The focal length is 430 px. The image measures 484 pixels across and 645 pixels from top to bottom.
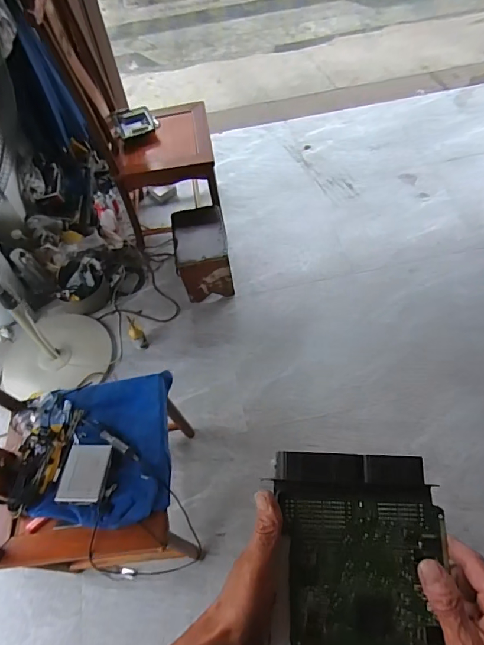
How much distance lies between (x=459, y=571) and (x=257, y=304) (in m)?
1.403

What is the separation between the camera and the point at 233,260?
1.871 m

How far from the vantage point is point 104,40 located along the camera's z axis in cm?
189.8

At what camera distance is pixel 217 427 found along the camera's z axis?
1.482 m

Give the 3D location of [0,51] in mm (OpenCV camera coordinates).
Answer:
(-765, -856, 1370)

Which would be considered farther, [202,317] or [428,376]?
[202,317]

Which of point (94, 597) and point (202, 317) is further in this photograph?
point (202, 317)

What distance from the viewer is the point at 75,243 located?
1.828 m

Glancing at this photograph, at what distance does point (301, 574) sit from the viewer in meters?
0.360

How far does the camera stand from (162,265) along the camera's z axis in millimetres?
1875

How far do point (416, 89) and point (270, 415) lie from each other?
1971mm

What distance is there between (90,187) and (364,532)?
203.4cm

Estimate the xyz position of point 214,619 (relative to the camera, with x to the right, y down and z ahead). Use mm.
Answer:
(-23, 243, 339)

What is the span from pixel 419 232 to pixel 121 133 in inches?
51.34

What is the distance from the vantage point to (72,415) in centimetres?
109.3

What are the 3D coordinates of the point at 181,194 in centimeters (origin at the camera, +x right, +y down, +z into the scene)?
(-29.9, -62.3, 210.6)

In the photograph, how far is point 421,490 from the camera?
390mm

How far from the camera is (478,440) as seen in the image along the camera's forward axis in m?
1.391

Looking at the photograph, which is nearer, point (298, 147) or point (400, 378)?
point (400, 378)

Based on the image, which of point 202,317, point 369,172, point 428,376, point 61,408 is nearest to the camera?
point 61,408

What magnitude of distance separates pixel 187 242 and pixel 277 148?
0.961 m

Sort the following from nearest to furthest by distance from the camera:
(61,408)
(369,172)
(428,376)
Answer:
(61,408) → (428,376) → (369,172)

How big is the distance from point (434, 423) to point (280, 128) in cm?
169.6
